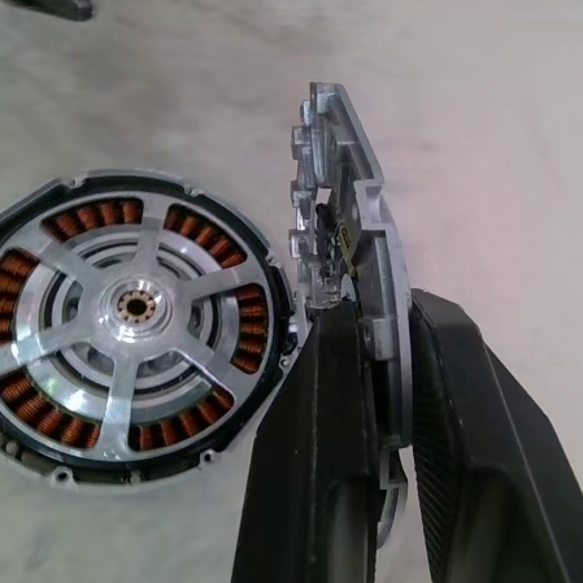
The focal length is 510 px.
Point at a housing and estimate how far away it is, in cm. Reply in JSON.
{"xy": [121, 342], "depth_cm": 15.0}
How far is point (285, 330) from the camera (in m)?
0.170
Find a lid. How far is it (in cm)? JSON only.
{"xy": [347, 238], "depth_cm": 9.8}
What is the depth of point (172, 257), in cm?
16.1
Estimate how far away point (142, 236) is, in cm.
15.9
